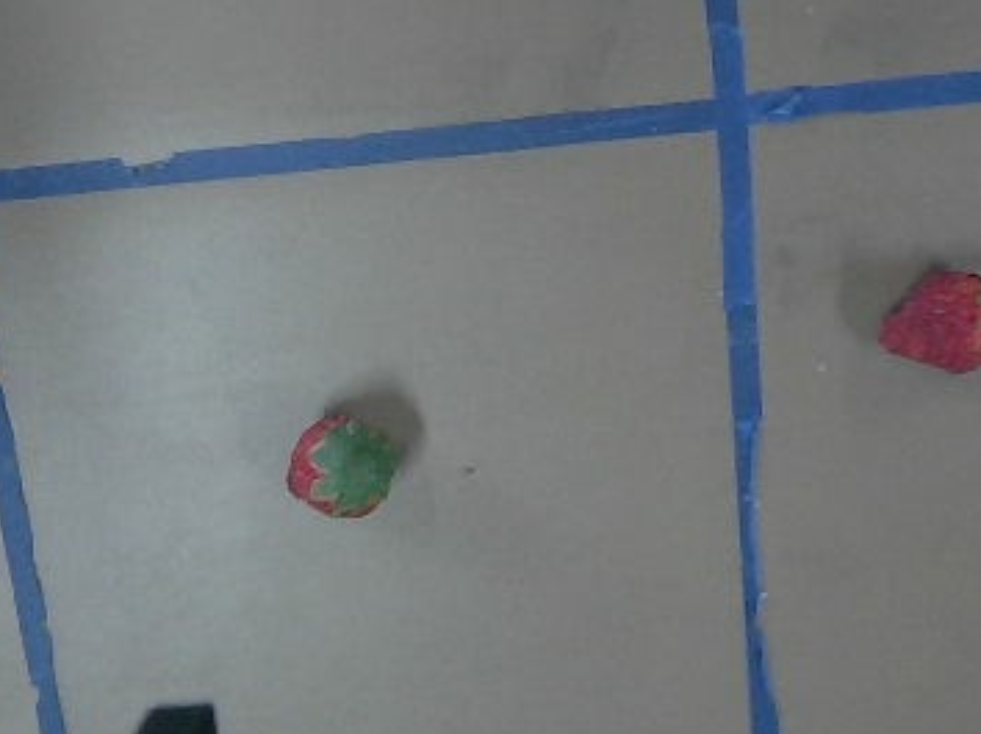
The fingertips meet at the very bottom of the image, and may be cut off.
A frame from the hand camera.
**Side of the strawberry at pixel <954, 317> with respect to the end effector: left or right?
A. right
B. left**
A

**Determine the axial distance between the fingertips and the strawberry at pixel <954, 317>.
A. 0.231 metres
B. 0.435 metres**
A

